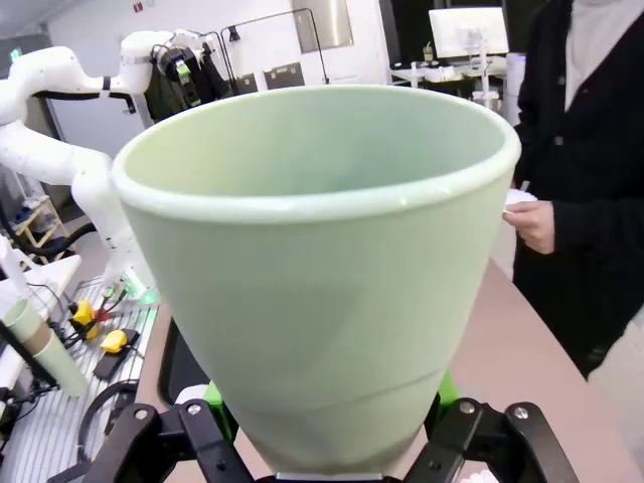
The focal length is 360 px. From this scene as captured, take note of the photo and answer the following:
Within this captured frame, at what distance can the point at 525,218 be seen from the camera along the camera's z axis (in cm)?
48.7

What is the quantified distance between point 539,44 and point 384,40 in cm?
383.9

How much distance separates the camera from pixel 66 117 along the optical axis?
3149mm

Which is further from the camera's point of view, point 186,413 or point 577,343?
point 577,343

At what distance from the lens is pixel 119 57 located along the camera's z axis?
10.383ft

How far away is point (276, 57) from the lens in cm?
358.3

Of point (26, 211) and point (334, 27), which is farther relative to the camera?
point (334, 27)

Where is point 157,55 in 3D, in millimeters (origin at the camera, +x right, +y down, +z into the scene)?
(-419, -501, 754)

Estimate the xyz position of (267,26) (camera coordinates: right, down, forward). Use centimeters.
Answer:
(-61.7, -246.5, 337.0)

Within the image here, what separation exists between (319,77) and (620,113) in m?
3.91

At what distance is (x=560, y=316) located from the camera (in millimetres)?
597

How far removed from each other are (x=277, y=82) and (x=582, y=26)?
3.81m

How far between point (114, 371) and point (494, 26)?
10.600 ft

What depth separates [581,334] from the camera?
575 mm

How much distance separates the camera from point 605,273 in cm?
46.7

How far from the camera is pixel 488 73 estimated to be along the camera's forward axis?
277.6 centimetres

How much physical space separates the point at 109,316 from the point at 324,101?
96.8cm

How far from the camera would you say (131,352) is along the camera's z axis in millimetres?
747

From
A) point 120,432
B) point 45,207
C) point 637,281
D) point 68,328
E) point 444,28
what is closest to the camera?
point 120,432

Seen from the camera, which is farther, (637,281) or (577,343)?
(577,343)

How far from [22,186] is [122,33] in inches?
76.40

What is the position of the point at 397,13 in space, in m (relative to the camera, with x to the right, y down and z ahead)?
(0.864, -2.836, 3.569)

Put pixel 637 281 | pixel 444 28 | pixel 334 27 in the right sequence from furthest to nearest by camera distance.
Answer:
pixel 334 27, pixel 444 28, pixel 637 281
